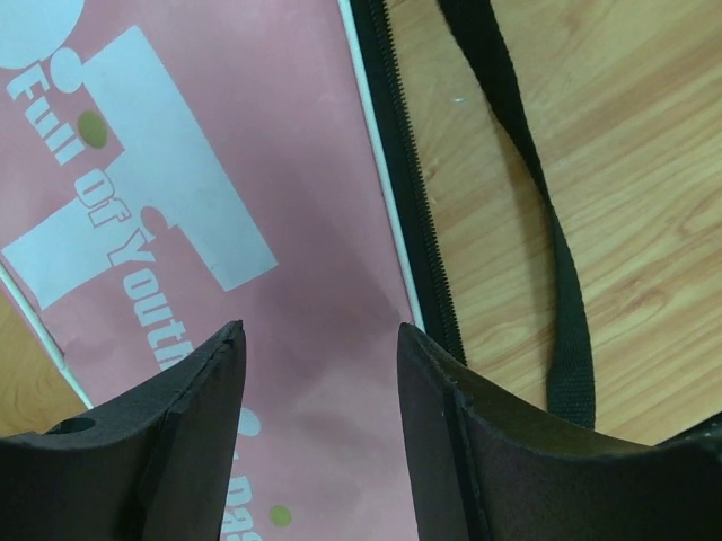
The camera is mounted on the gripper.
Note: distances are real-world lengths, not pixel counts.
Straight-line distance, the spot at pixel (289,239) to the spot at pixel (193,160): 4.4 centimeters.
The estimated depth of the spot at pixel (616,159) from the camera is 18.0 centimeters.
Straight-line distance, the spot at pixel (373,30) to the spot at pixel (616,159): 9.7 centimeters.
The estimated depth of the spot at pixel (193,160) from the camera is 16.9 centimeters.
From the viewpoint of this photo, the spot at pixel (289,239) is 17.7 centimeters away.
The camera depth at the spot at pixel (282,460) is 19.9 centimeters.
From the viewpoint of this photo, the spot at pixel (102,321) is 18.6 centimeters away.
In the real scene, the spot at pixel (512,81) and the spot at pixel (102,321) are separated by 17.8 centimeters, point to point.
